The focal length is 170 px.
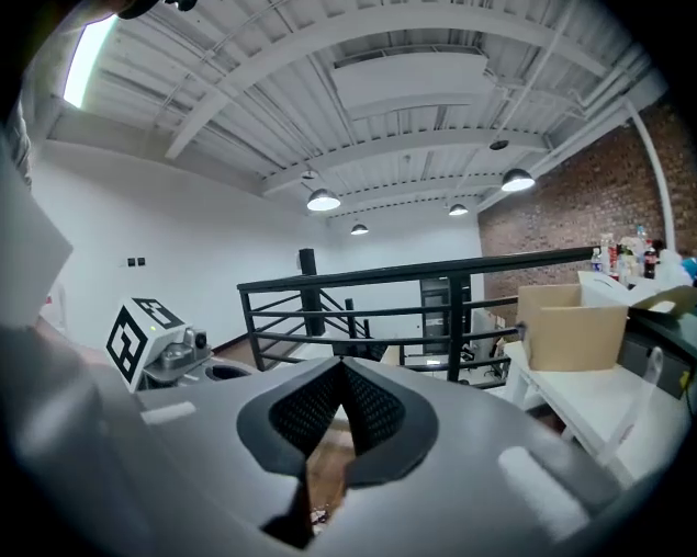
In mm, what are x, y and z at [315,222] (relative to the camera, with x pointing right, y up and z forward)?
(-1055, 1818, 5086)

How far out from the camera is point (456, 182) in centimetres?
347.3

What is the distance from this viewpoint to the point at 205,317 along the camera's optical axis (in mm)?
1833

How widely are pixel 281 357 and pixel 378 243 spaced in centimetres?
533.0

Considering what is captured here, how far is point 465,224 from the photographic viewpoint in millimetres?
5009

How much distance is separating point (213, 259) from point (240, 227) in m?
0.772

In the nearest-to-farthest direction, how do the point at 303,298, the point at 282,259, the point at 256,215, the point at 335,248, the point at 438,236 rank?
the point at 303,298 < the point at 256,215 < the point at 282,259 < the point at 438,236 < the point at 335,248

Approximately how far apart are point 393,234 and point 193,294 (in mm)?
5712

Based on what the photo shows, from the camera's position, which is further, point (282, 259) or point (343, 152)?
point (282, 259)

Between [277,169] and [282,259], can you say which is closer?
[277,169]

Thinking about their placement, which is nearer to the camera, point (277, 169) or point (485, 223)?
point (277, 169)

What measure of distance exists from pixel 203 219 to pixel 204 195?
37.3 cm

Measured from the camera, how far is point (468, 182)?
11.150 ft

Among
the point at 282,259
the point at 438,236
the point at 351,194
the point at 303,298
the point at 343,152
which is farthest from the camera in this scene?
the point at 438,236

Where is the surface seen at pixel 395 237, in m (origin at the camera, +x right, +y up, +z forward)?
(1.686, 1.468, 5.689)

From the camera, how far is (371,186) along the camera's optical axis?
4.010 meters

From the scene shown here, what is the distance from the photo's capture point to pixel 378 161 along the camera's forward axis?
2873 mm

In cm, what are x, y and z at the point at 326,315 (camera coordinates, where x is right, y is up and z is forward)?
(-13.3, -22.3, 98.2)

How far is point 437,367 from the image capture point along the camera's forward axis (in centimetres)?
81.6

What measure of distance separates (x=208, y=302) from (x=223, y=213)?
4.549 feet

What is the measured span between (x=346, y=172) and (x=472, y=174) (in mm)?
3330

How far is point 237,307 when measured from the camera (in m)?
2.368

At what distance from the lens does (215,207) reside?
1.987 m
